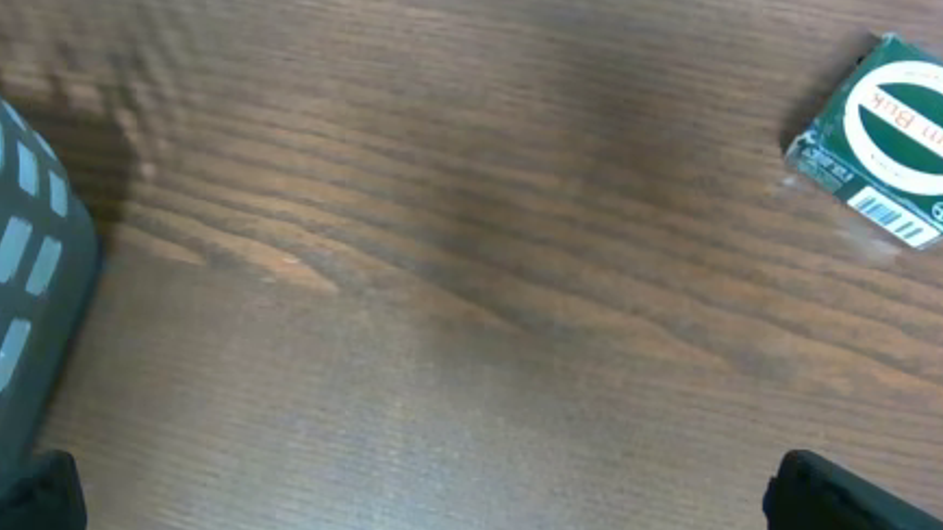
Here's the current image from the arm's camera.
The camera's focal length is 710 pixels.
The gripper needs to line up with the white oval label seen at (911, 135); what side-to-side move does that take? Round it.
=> Right 19 cm
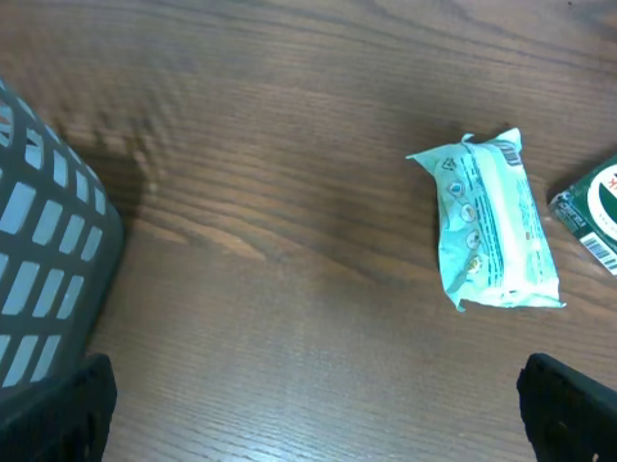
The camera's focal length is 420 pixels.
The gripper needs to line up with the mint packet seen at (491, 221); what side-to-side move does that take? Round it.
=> Right 11 cm
